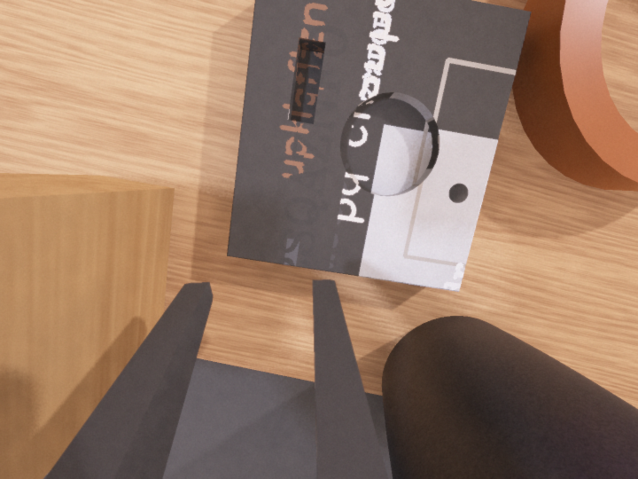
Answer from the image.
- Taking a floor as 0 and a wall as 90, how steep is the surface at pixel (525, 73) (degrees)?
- 90°
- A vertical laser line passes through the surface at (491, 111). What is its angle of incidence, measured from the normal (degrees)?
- 0°
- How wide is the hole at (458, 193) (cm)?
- 0.7 cm
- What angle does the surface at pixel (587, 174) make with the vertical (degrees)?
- 0°
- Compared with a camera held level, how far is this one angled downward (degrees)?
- 79°
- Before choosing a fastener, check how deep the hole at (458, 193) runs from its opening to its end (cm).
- 1.0 cm
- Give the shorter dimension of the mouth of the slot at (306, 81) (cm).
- 0.9 cm
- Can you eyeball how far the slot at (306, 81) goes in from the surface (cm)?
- 0.9 cm
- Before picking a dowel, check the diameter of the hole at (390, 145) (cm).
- 3.4 cm
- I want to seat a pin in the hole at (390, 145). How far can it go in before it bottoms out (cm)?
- 0.7 cm
